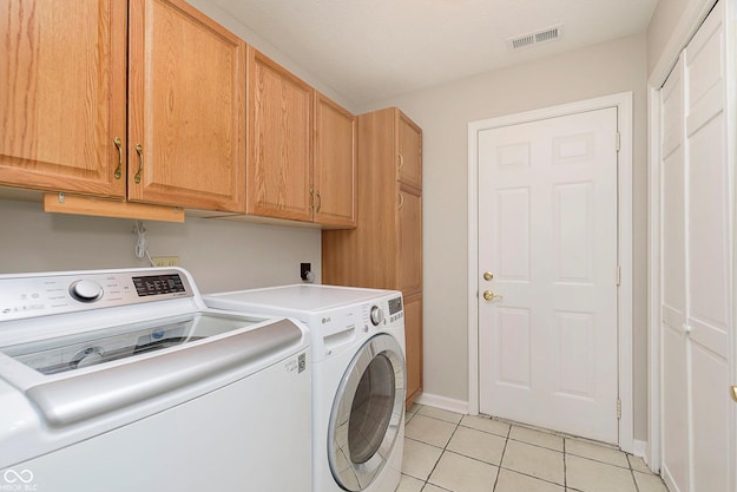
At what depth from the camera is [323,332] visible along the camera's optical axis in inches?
44.3

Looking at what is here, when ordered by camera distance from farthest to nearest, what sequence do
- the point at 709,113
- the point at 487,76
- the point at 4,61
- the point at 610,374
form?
1. the point at 487,76
2. the point at 610,374
3. the point at 709,113
4. the point at 4,61

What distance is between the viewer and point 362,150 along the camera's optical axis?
7.38 feet

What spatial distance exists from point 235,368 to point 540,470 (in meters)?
1.83

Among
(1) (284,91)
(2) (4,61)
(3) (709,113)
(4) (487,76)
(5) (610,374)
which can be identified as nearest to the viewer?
(2) (4,61)

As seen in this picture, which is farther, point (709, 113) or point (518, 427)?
point (518, 427)

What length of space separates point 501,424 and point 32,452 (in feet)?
7.97

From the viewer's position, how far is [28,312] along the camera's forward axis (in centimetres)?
88

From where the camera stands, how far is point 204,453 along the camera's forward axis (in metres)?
0.71

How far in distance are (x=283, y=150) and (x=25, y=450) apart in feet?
4.58

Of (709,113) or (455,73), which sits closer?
(709,113)

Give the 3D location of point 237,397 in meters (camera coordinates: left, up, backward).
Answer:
(0.32, -0.37, -0.79)

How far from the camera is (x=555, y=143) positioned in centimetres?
213

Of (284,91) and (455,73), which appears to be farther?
(455,73)

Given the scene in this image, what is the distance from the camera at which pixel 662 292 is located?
1.71 m

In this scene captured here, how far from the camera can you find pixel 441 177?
8.19ft

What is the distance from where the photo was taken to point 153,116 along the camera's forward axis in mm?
1104

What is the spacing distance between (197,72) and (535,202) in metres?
2.04

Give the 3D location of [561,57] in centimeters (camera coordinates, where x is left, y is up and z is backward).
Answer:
(-126, 123, -212)

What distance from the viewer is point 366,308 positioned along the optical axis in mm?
1372

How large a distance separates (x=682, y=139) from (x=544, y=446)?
1795 mm

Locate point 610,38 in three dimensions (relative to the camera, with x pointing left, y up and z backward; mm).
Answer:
(-1454, 1248, -1963)

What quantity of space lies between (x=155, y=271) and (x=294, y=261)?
103cm
